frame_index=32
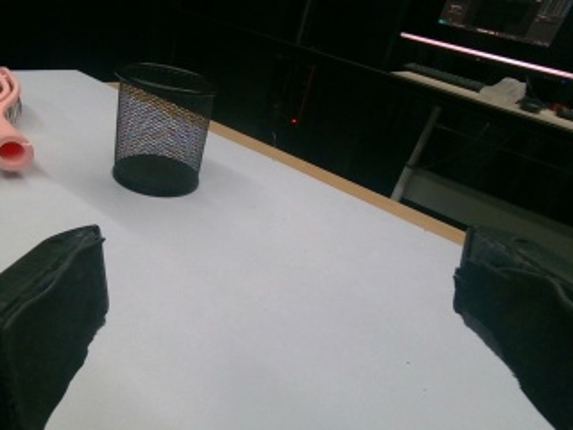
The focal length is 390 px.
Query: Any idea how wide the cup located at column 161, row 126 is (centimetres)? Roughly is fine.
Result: Around 8 cm
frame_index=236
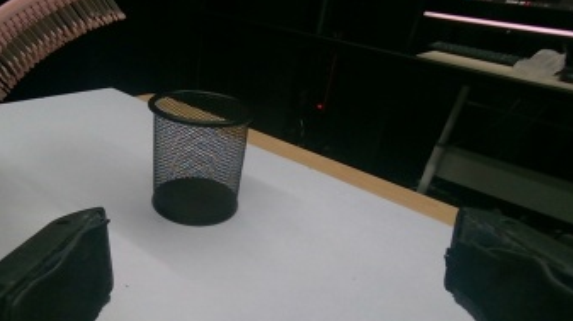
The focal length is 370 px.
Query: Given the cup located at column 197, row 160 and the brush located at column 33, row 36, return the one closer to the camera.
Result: The brush
